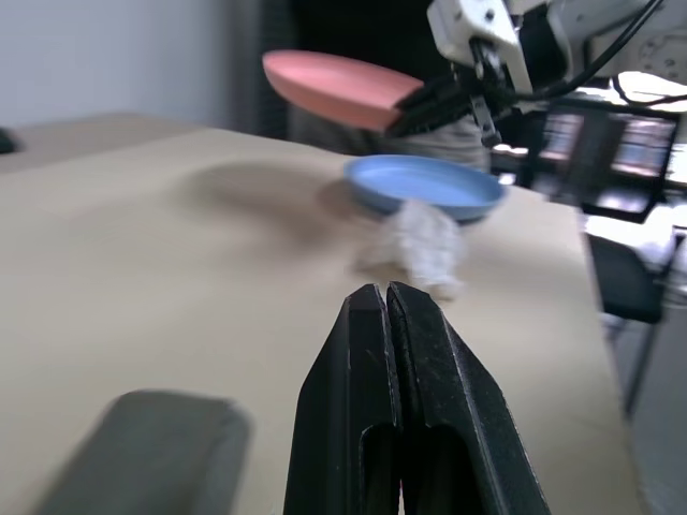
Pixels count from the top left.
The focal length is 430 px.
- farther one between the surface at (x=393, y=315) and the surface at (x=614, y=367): The surface at (x=614, y=367).
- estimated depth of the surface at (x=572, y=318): 30.6 centimeters.
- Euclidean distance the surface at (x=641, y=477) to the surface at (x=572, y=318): 12.9 centimeters.
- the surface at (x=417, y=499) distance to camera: 6.2 centimeters.
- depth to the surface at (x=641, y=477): 19.5 centimeters.
